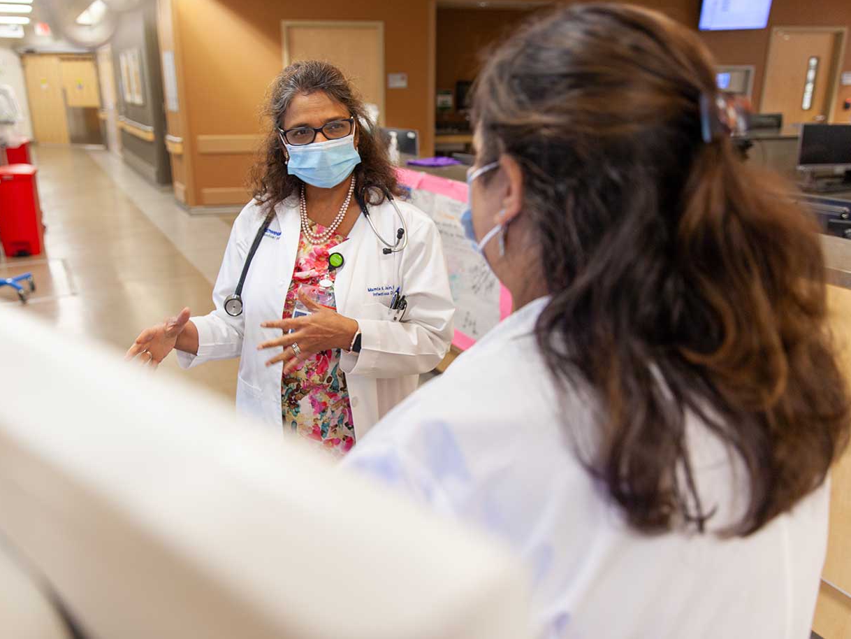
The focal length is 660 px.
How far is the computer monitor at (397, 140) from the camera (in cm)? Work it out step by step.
Opposite edges: (383, 141), (419, 143)
Real size ≈ 23.8 cm
Size in pixels = √((419 − 383)² + (143 − 141)²) = 36 px
Distance = focal length × real size / size in pixels = 660 × 23.8 / 36 = 436.3 cm
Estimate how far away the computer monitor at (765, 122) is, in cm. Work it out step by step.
Opposite edges: (748, 122), (783, 122)
Real size ≈ 33.7 cm
Size in pixels = 783 − 748 = 35 px
Distance = focal length × real size / size in pixels = 660 × 33.7 / 35 = 635.5 cm
